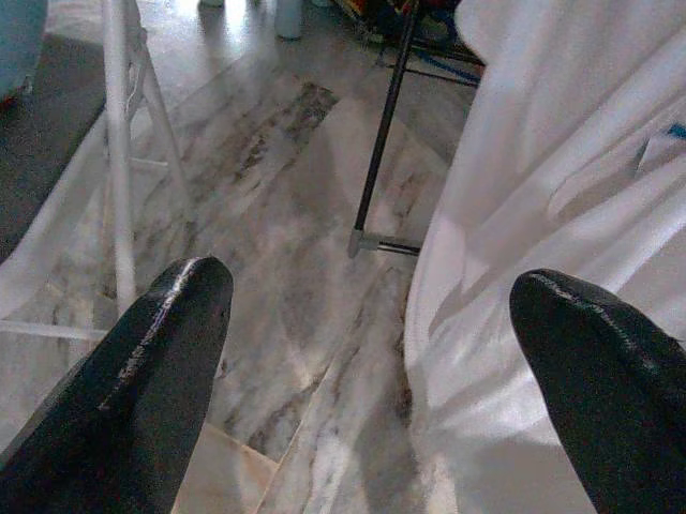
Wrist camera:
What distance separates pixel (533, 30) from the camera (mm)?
268
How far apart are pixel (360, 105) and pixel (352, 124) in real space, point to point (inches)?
3.2
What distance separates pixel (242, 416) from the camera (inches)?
26.1
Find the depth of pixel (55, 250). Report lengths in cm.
37.1
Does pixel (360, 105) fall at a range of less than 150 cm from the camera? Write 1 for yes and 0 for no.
1
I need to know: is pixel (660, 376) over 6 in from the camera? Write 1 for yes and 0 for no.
0
